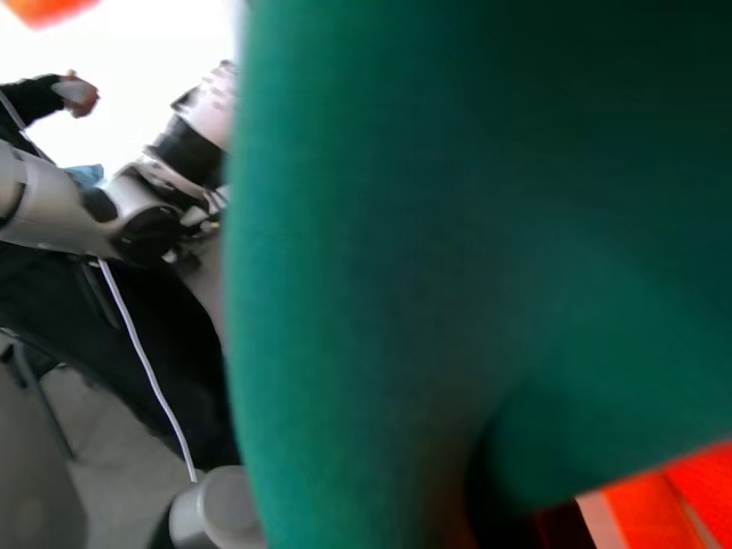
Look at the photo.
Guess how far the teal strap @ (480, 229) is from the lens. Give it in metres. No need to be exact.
~0.06 m
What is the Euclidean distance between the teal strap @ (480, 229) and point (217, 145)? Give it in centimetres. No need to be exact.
~35 cm
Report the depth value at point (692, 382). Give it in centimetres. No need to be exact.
~6 cm
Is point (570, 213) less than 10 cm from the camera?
yes
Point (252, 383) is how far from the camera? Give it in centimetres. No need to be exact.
~6 cm
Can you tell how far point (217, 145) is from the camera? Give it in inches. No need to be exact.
~14 in
